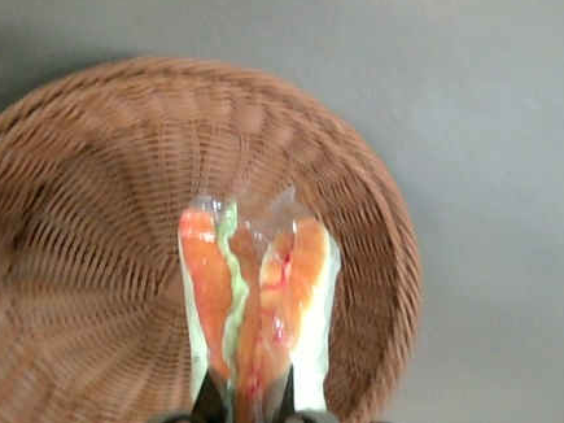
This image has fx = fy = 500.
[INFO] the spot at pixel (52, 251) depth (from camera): 32.5 centimetres
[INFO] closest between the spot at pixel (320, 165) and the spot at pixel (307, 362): The spot at pixel (307, 362)
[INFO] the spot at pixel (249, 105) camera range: 28.9 centimetres
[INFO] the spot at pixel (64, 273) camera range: 32.8 centimetres
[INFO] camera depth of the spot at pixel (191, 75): 27.0 centimetres
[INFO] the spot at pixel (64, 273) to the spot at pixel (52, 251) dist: 1.6 centimetres
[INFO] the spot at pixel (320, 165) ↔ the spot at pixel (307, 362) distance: 18.2 centimetres
